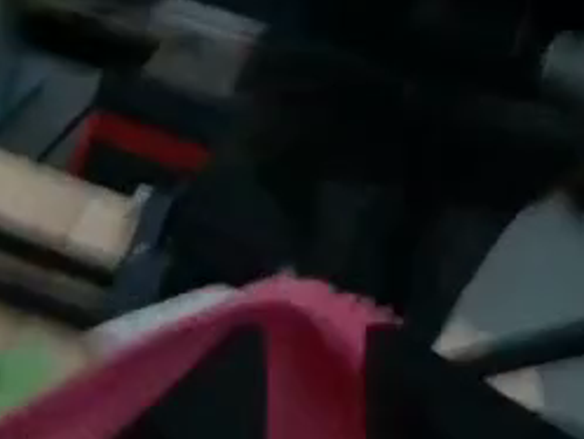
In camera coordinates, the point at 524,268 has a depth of 2.804 m.
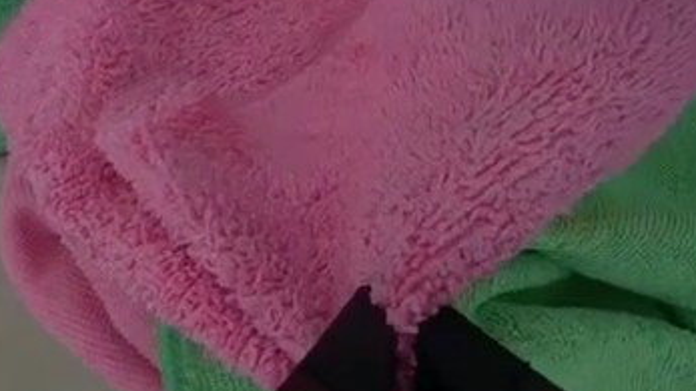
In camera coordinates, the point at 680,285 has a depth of 0.212 m.
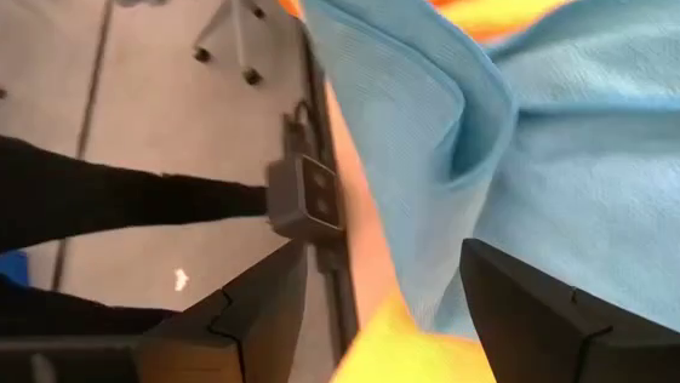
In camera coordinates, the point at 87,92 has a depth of 2.265 m.
